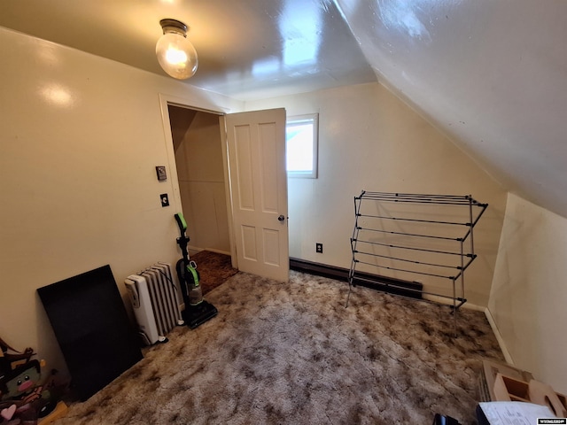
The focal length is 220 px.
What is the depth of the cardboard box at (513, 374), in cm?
131.6
